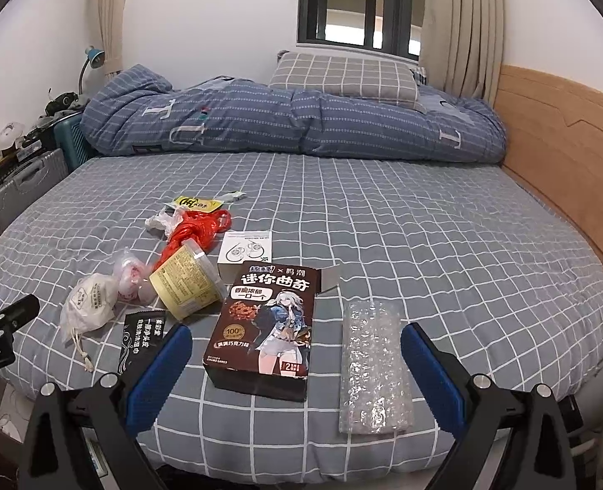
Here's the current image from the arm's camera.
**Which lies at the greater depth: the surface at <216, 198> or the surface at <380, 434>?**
surface at <216, 198>

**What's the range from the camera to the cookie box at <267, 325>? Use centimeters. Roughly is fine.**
23

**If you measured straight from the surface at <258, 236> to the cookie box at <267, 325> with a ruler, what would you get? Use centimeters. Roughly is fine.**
16

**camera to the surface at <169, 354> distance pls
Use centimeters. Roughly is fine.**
8

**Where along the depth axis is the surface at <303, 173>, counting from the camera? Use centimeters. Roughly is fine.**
71

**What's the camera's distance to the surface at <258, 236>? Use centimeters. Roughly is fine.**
36

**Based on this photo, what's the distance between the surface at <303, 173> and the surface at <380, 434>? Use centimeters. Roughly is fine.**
65

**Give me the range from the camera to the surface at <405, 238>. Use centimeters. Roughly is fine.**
45

